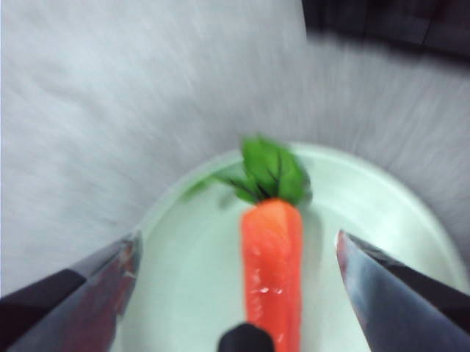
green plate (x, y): (183, 279)
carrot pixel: (271, 265)
